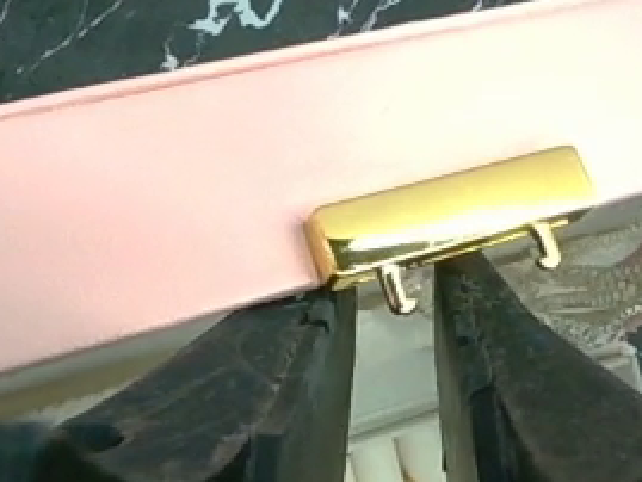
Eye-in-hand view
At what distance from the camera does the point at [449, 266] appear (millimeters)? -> 126
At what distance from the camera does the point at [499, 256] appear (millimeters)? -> 120
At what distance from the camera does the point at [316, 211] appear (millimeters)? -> 110
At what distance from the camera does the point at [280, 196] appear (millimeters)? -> 110
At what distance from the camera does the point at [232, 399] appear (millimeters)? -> 87
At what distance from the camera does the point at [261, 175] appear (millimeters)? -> 110
